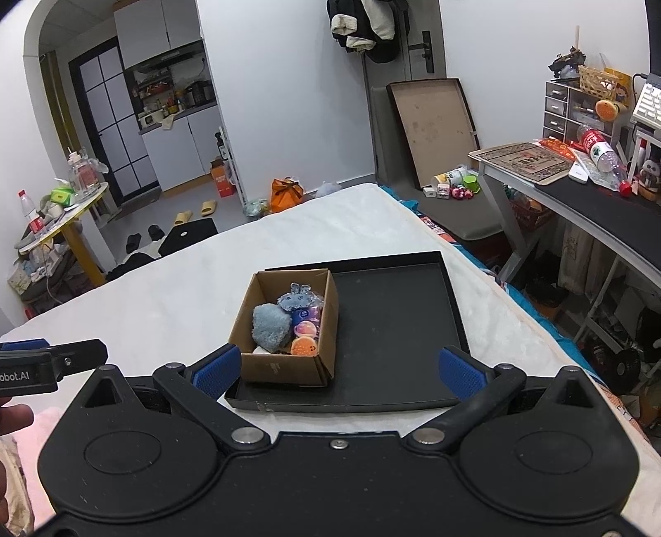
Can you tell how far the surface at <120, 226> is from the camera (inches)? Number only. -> 90.2
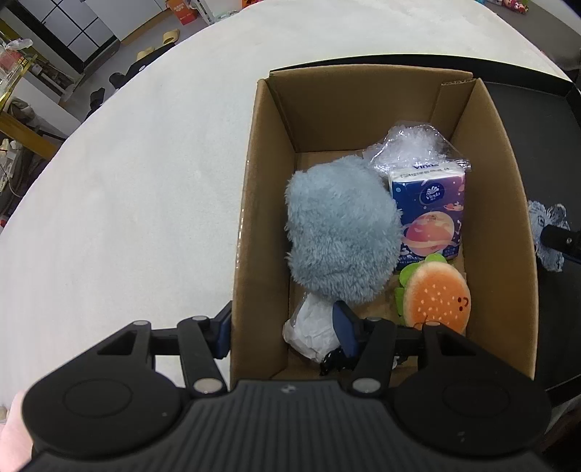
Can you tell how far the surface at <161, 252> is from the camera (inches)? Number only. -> 10.1
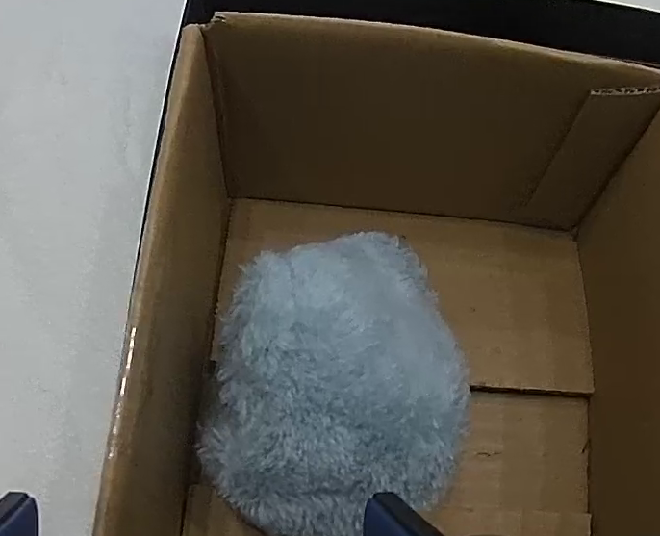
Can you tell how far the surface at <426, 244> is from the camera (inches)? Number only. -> 10.0
